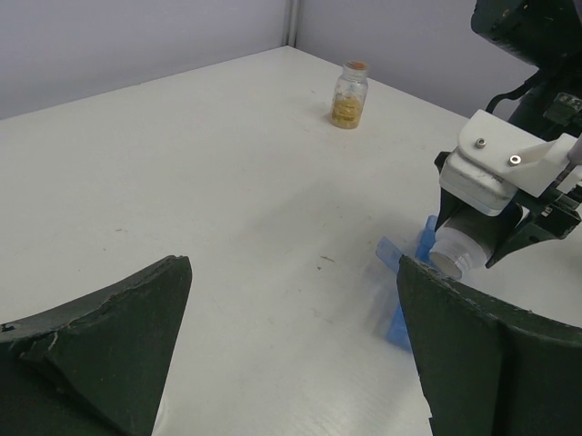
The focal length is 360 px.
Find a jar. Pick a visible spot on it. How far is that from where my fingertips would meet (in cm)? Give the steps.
Where the fingertips would meet: at (291, 264), depth ≈ 14.9 cm
Jar: at (350, 86), depth ≈ 54.3 cm
Ahead = object depth - fingertip depth = 54.3 - 14.9 = 39.4 cm
Right of the fingertips ≈ 9.0 cm
Down from the fingertips ≈ -22.4 cm
Total distance = √(ahead² + right² + down²) = √(39.4² + 9.0² + (-22.4)²) = 46.2 cm
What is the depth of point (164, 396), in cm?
25.6
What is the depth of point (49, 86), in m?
0.540
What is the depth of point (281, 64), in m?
0.762
